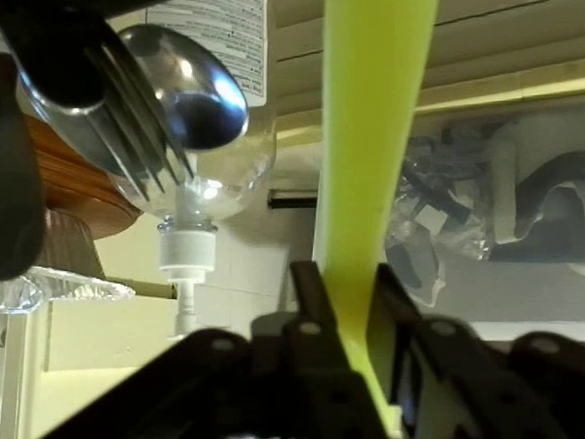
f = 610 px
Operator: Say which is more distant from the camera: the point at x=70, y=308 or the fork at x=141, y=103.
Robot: the point at x=70, y=308
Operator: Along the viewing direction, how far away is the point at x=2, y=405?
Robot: 60.7 cm
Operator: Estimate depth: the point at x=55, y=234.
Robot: 46.4 cm
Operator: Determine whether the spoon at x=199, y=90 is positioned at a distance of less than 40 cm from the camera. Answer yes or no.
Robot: yes
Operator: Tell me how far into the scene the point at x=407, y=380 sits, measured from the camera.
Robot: 13.2 cm
